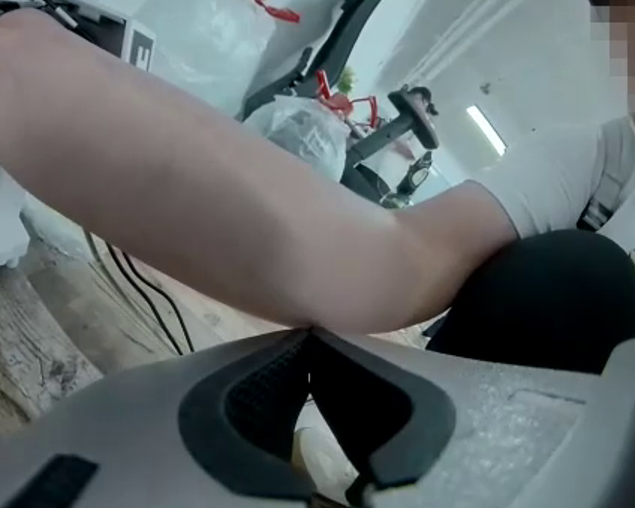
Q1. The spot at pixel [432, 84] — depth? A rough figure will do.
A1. Estimated at 2.33m.

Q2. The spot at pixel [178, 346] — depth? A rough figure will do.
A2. Estimated at 0.32m.

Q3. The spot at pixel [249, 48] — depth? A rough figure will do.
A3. Estimated at 0.23m.

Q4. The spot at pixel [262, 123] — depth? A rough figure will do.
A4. Estimated at 0.36m.

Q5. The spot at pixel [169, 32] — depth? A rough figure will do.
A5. Estimated at 0.14m.

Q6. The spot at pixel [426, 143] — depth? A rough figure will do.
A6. Estimated at 0.64m.

